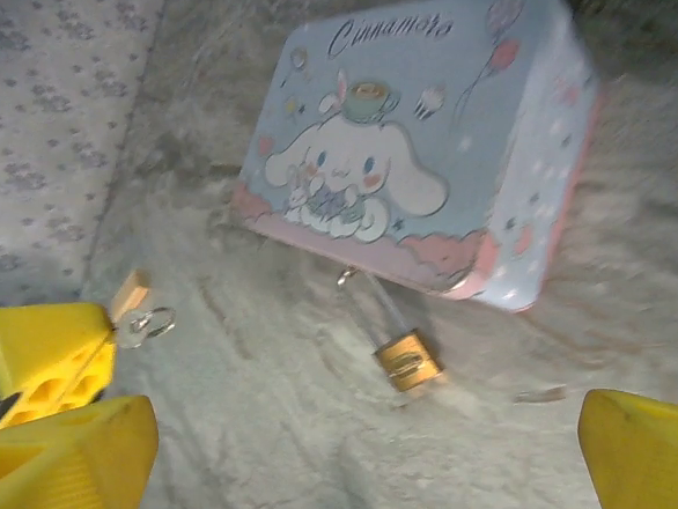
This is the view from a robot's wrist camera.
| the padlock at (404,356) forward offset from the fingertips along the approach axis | 12.0cm. |
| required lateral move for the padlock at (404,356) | Right. |
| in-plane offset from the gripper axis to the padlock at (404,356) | Right 2.1cm and down 8.2cm. |
